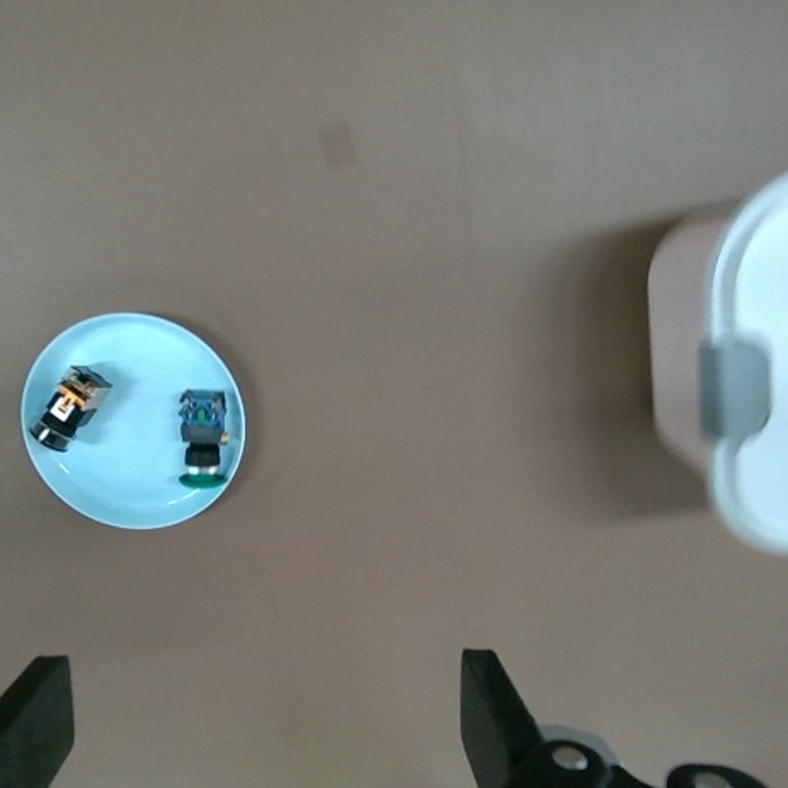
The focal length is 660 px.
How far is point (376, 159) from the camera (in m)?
0.507
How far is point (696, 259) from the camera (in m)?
0.416
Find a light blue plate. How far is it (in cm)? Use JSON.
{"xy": [119, 472], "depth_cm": 57.0}
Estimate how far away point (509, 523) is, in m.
0.584
